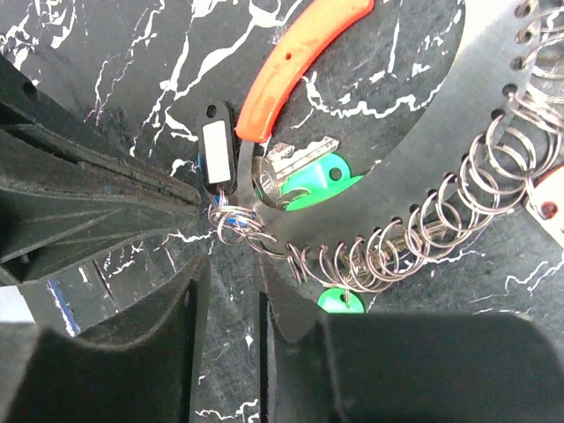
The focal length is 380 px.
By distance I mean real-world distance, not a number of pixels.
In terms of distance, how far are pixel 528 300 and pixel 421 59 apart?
9.6cm

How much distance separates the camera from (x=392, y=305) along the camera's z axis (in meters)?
0.168

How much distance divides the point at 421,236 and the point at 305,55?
8.7cm

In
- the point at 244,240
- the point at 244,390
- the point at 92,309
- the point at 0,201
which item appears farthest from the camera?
the point at 92,309

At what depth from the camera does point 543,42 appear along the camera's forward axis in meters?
0.129

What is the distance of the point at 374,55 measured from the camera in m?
0.154

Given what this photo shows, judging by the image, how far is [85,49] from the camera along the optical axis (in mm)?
236

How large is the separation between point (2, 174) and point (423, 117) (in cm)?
13.9

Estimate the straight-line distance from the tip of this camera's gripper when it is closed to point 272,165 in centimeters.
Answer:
5.5

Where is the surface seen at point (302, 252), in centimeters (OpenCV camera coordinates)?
(0.9, 1.9, 17.4)

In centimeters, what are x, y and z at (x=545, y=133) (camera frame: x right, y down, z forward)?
(8.7, -2.6, 13.3)

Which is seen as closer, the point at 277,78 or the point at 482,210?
the point at 482,210

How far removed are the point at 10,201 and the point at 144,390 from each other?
0.098 meters

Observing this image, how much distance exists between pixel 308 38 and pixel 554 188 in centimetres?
10.3

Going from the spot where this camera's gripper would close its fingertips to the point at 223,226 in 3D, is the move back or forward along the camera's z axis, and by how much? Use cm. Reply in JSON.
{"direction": "forward", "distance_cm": 5.5}

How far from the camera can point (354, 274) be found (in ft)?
0.562

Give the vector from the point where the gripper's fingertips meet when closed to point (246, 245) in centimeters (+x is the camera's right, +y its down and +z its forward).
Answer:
(0.2, -0.1, 5.3)

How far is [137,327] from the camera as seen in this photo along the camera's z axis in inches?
2.91

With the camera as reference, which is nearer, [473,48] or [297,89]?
[473,48]

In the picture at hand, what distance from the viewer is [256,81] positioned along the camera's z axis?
0.171 m

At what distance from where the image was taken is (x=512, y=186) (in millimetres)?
140

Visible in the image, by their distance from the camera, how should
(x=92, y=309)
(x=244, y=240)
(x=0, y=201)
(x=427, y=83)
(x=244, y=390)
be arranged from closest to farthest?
(x=0, y=201) < (x=427, y=83) < (x=244, y=240) < (x=244, y=390) < (x=92, y=309)

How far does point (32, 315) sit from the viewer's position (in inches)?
13.23

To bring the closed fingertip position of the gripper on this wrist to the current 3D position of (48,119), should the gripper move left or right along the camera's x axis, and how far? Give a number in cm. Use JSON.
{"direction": "left", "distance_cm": 5.8}

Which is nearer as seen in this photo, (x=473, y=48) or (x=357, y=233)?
(x=473, y=48)

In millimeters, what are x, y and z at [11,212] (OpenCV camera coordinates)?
(-98, 0, 130)

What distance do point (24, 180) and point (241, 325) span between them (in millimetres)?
139
